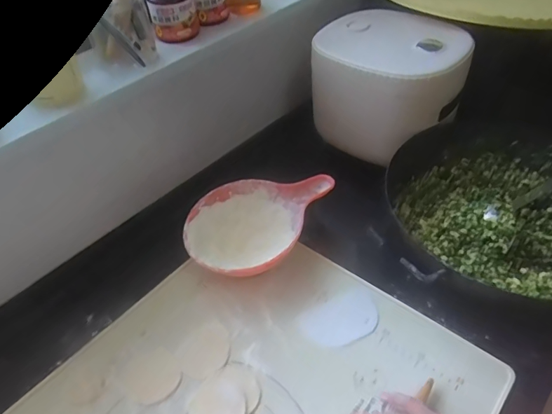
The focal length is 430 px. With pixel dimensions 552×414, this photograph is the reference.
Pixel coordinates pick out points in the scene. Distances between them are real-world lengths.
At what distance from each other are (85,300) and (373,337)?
46.4cm

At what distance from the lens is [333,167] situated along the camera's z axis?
2.873 ft

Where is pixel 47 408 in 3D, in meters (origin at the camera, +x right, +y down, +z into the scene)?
(-0.270, 0.238, 0.510)

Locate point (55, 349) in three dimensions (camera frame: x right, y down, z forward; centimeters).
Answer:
(-33.8, 22.1, 66.5)

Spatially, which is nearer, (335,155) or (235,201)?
(235,201)

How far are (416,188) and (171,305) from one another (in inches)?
15.85

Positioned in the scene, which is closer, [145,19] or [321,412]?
[321,412]

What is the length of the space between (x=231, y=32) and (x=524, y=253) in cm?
57.8

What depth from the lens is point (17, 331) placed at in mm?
643

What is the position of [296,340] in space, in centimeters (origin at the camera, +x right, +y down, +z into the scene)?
(2.7, 17.2, 54.8)

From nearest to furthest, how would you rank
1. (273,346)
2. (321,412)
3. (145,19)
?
(321,412), (273,346), (145,19)

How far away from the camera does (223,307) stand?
1.929 ft

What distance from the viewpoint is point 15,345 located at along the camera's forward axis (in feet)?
2.093

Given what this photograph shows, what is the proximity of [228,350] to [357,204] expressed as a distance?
1.491 ft

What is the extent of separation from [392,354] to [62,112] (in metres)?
0.528

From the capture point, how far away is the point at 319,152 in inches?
34.26

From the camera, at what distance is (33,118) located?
564 millimetres

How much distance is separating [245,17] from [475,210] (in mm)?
492

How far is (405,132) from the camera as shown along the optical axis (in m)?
0.694

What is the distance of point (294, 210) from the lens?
0.646 m

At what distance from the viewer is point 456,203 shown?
644mm

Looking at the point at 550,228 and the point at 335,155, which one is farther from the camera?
the point at 335,155

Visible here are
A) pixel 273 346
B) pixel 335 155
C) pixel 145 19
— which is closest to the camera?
pixel 273 346
